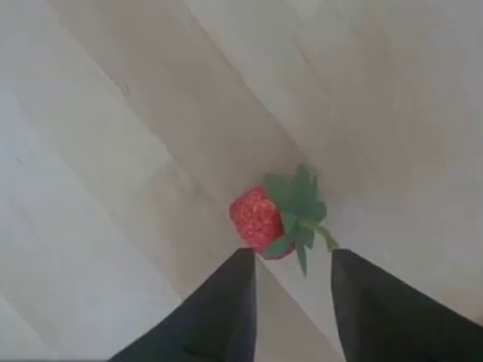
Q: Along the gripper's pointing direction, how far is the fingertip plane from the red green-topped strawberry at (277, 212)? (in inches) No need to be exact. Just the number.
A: 2
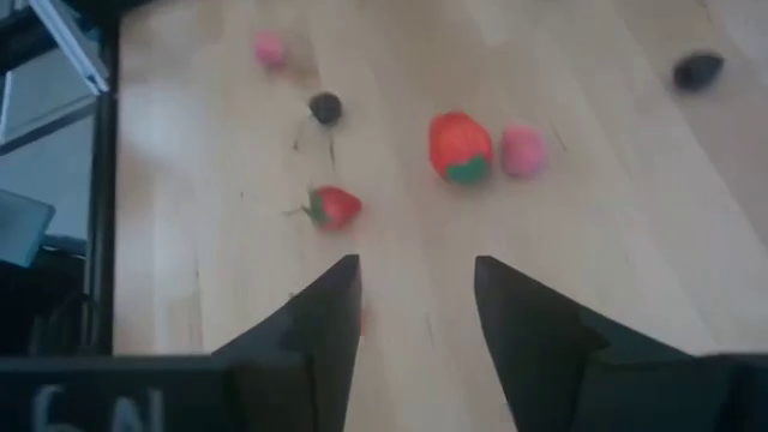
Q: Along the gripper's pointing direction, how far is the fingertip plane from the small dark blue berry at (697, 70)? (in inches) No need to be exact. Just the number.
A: 6
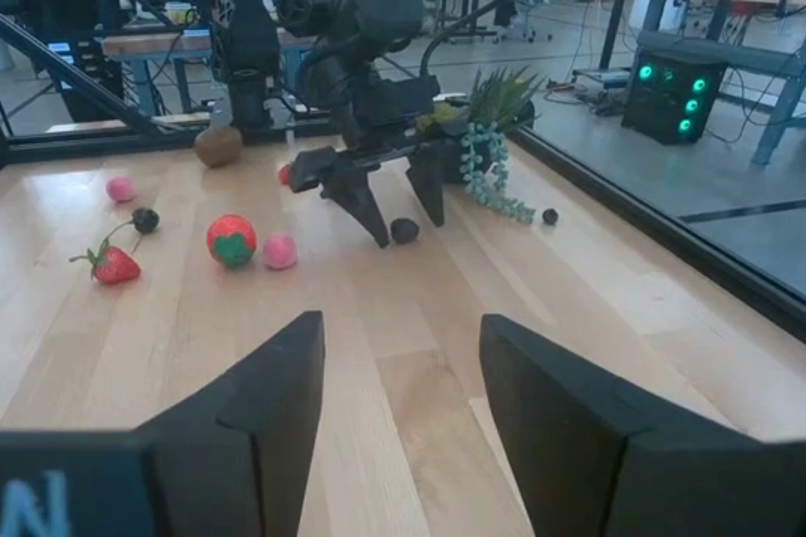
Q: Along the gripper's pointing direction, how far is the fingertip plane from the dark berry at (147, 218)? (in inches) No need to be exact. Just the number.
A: 14
